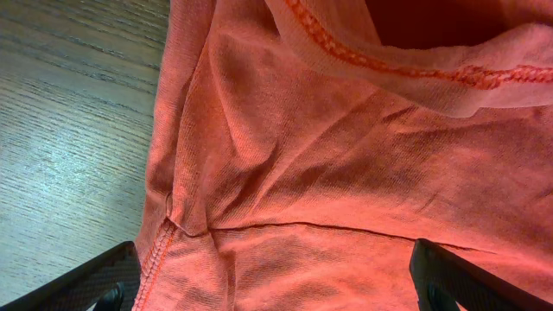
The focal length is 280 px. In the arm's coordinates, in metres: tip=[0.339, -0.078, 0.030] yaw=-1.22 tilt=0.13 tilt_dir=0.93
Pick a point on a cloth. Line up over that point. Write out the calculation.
Cloth: pixel (342, 146)
Where the gripper would land: (279, 215)
Offset right in the image: about 0.025 m
Offset up in the image: about 0.030 m
Image right, in the arm's axes = (cos(yaw), sin(yaw)) = (cos(-1.22), sin(-1.22)) = (0.344, -0.939)
Image up, in the arm's axes = (-sin(yaw), cos(yaw)) = (0.939, 0.344)
Move = offset right * image right + offset up * image up = 0.025 * (0.344, -0.939) + 0.030 * (0.939, 0.344) = (0.037, -0.013) m
New position = tip + move = (0.339, -0.078) + (0.037, -0.013) = (0.376, -0.091) m
Length of the move = sqrt(0.037^2 + (-0.013)^2) = 0.039 m
Lined up to begin with (within 0.02 m)? 0.039 >= 0.02, so no
